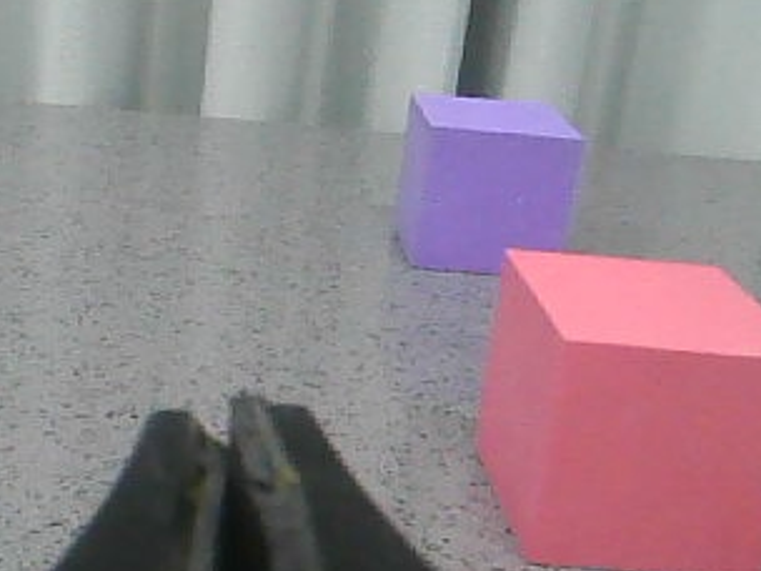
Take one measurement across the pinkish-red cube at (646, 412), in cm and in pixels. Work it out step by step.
Physical size: about 8.2 cm
Opposite edges: (633, 568), (660, 261)
Size in the image = sqrt((660 - 633)^2 + (568 - 261)^2) = 308 px
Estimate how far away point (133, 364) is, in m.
0.39
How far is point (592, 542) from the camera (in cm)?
30.1
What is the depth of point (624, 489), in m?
0.30
